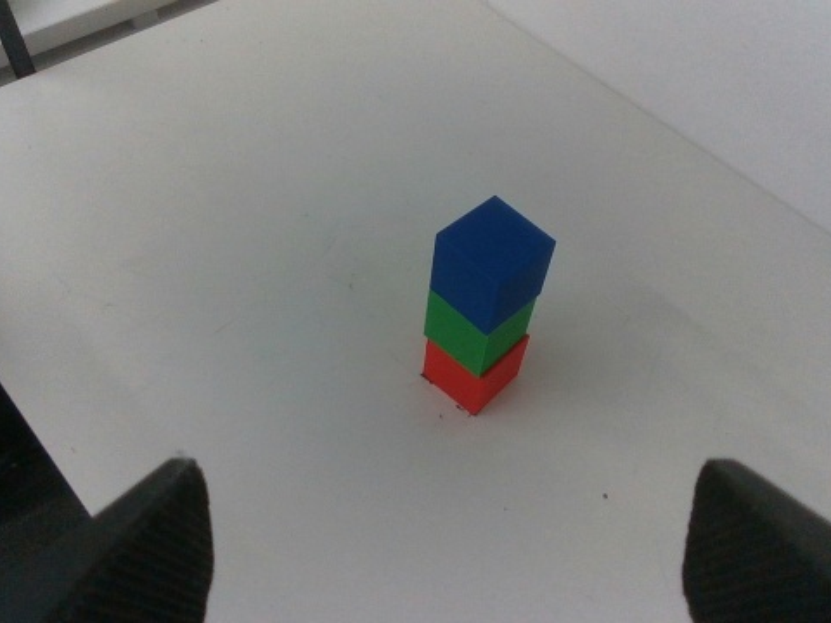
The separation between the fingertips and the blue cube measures 32 centimeters.
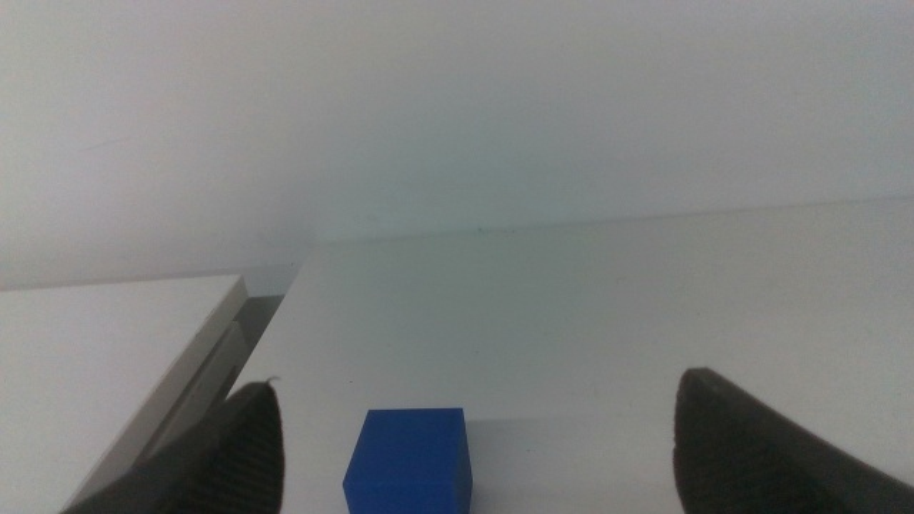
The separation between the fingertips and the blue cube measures 19 centimeters.
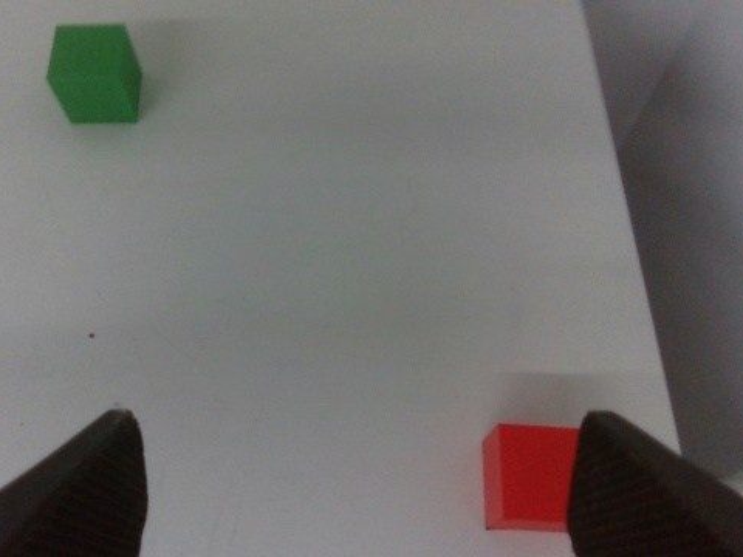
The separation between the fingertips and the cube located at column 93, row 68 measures 43 centimeters.
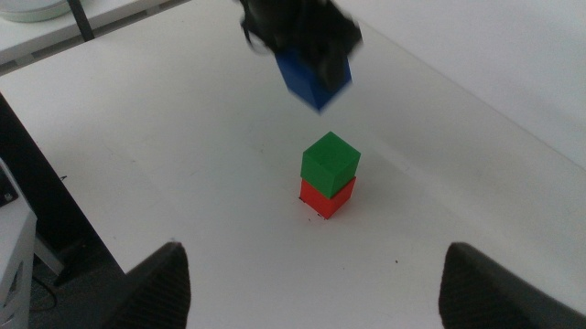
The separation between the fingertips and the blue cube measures 29 centimeters.
